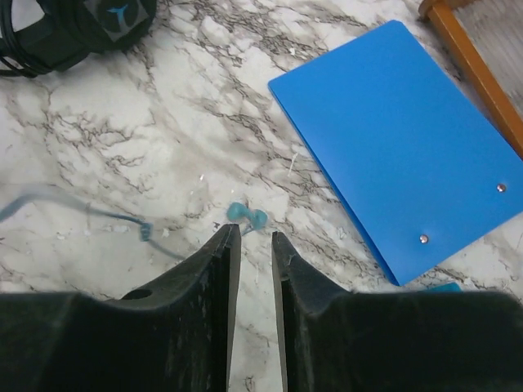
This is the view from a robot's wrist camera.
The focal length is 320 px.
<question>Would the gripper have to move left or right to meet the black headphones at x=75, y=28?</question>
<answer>left</answer>
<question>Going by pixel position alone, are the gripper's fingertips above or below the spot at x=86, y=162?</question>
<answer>Below.</answer>
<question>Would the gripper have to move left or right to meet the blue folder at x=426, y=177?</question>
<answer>right</answer>
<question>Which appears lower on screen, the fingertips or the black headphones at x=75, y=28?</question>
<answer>The fingertips.</answer>
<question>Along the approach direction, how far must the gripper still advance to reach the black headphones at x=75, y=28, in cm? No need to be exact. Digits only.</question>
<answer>20</answer>
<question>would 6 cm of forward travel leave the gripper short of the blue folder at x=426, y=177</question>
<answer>Yes.</answer>
